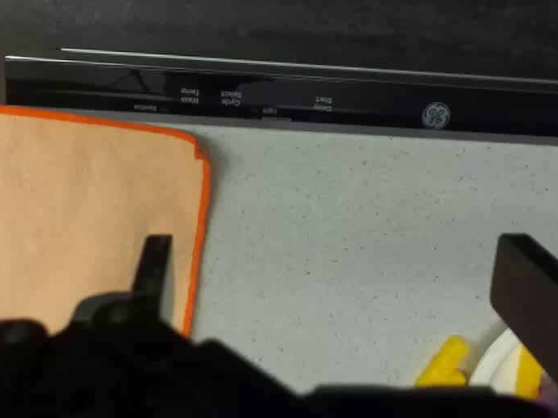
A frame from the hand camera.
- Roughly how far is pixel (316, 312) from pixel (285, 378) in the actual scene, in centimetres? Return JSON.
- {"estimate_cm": 6}
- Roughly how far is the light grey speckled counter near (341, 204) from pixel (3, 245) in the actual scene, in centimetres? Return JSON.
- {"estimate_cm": 23}
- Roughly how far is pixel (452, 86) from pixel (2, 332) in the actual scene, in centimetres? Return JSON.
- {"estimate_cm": 40}
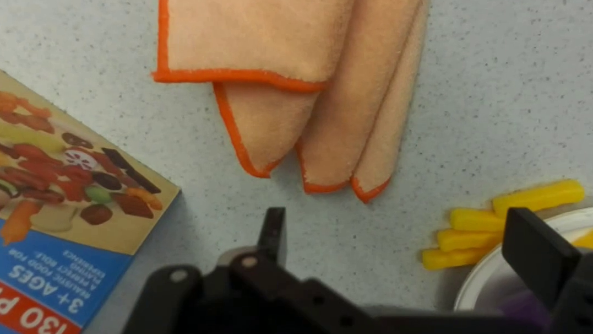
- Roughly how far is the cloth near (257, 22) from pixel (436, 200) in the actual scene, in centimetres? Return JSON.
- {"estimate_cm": 16}
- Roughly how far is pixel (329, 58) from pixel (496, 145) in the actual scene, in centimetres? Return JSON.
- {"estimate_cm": 12}
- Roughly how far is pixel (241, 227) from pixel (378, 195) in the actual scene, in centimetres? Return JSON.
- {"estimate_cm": 10}
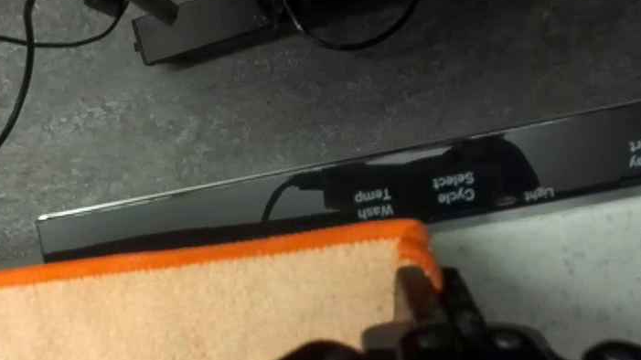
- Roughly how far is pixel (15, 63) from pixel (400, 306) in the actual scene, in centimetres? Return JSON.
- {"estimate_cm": 116}
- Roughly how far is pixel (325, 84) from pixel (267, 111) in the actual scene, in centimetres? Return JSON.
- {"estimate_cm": 10}
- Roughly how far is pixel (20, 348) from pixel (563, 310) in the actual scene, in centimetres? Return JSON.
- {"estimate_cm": 15}
